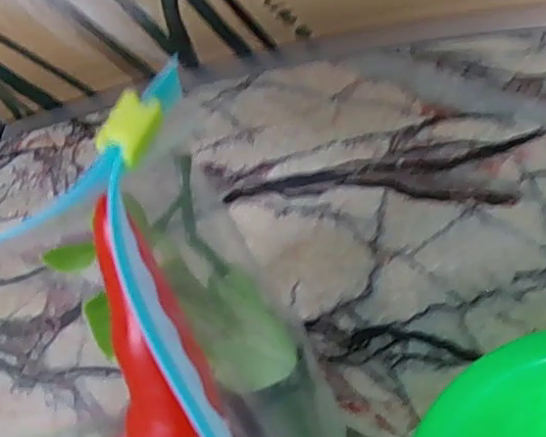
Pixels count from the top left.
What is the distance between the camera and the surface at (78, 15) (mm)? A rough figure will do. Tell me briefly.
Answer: The depth is 540 millimetres.
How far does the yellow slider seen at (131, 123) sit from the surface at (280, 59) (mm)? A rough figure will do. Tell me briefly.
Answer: 408 millimetres or so.
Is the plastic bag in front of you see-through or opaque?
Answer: The plastic bag is see-through.
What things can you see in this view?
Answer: Clear bag with blue strip and yellow-green slider, red object, green leaf-like shapes, bright green rounded object, marble-patterned surface.
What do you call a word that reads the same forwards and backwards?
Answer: A word that reads the same in both directions is called a palindrome.
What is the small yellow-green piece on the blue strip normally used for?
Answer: It is normally slid along the strip to open or close the bag.
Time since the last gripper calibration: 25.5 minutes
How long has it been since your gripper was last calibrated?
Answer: It has been 25.5 minutes since the last gripper calibration.
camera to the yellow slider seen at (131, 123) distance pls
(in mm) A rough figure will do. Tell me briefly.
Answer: The depth is 136 millimetres.
